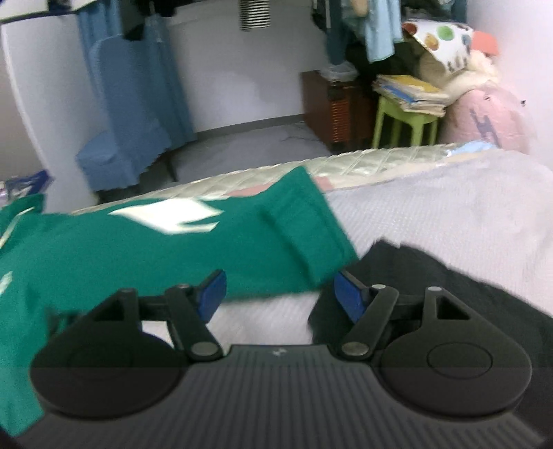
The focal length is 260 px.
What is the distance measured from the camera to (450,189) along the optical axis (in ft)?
0.92

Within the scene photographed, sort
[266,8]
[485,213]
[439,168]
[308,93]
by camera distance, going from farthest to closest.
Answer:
[308,93] > [266,8] > [439,168] > [485,213]

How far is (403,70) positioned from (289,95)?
956 millimetres

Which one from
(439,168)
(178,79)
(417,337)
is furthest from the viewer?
(178,79)

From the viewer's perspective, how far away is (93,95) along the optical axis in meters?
1.19

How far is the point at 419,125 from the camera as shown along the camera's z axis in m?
0.86

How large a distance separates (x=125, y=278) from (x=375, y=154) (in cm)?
39.2

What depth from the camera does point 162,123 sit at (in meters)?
1.28

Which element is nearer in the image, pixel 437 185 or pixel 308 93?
pixel 437 185

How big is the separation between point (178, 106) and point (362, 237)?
1592 mm

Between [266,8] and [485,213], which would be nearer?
[485,213]

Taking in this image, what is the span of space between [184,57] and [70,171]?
106.8 cm

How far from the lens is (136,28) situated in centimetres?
62.8

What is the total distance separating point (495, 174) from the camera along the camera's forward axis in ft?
0.96

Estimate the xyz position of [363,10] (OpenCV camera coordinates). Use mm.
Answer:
(343, -832, 736)

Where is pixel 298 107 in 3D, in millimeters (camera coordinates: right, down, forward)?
(150, -856, 1887)

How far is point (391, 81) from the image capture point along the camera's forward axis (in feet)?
2.88

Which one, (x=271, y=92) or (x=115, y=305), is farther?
(x=271, y=92)

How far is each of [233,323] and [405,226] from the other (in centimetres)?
19.2

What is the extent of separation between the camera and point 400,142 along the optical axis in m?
1.20

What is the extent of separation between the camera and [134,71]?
0.90 meters

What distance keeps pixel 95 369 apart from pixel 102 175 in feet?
4.71

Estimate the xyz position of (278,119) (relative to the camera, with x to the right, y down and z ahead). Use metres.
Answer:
(-0.009, -0.761, 1.903)
